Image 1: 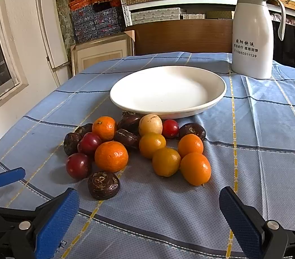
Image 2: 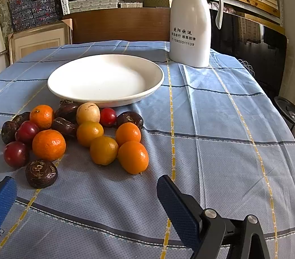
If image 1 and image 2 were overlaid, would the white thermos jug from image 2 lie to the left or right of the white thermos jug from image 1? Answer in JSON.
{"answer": "left"}
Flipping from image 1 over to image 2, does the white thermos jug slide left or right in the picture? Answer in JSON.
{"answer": "left"}
